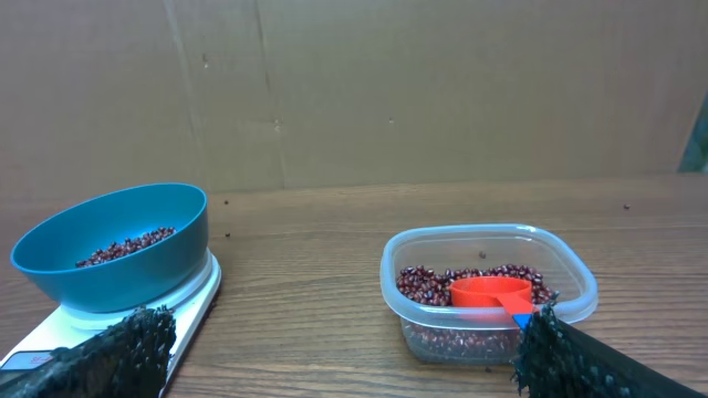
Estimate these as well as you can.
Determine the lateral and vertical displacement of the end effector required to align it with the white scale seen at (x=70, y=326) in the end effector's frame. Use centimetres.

left: 26.5, down: 17.8

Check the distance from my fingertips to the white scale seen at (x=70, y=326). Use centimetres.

36.6

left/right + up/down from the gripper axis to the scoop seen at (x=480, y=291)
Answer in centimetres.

right: 10.5, down: 12.1

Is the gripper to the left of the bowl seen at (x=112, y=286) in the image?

no

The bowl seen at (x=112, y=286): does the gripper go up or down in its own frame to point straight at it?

down

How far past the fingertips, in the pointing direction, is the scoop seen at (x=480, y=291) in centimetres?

16.5

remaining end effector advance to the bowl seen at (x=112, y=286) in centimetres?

16.4

